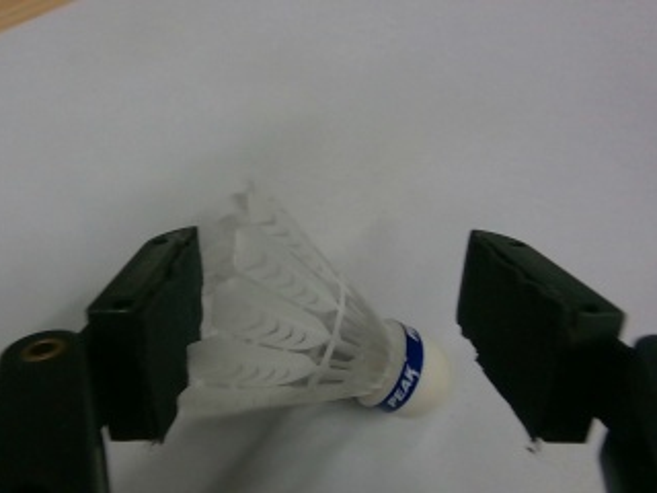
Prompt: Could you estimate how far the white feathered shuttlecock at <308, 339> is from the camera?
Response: Approx. 0.100 meters

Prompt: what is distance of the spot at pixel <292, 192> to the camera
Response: Approx. 0.163 meters

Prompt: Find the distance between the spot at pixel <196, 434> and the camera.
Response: Approx. 0.124 meters

